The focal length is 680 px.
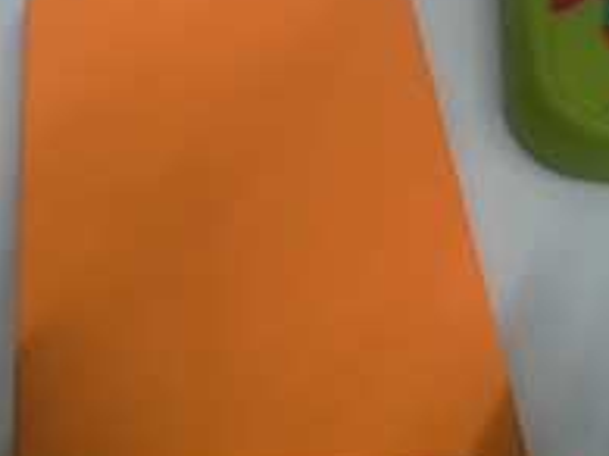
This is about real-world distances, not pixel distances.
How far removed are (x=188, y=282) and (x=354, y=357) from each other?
1.12 inches

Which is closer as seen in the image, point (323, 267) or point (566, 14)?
point (323, 267)

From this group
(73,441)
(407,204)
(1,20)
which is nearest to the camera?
(73,441)

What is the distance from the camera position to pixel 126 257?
0.11m

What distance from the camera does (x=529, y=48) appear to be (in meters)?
0.14

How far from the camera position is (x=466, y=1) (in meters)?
0.15

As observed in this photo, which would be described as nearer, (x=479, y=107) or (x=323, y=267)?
(x=323, y=267)

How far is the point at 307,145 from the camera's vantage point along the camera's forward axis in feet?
0.40

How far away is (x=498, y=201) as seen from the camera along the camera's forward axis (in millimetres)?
133

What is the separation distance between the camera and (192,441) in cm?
9.5

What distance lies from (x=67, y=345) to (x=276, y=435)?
34 millimetres

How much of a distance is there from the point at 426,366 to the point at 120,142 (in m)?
0.06

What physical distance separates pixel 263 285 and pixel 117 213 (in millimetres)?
27

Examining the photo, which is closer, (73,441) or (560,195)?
(73,441)

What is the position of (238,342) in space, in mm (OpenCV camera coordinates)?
(-10, 18, 103)

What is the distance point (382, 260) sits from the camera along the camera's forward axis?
0.11 metres

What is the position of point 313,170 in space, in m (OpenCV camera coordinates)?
(0.001, -0.010, 0.119)

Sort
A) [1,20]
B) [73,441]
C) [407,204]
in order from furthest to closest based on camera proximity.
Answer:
1. [1,20]
2. [407,204]
3. [73,441]

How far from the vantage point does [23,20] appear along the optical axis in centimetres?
13.9

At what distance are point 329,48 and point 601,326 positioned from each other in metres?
0.07

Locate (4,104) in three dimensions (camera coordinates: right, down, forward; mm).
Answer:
(-59, -24, 130)

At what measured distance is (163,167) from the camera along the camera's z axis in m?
0.12

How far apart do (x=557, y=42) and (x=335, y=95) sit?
4.6cm
